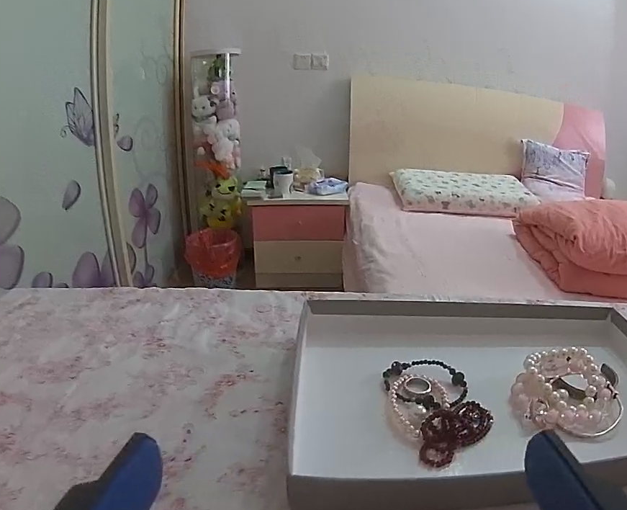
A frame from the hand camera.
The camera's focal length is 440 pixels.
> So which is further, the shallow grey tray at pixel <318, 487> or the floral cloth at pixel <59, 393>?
floral cloth
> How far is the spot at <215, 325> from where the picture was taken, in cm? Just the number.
42.3
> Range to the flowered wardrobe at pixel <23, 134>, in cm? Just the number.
97.5
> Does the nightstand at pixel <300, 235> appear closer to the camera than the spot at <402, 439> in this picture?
no
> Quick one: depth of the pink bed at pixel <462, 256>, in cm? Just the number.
141.4
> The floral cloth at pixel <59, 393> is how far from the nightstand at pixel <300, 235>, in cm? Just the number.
177.4
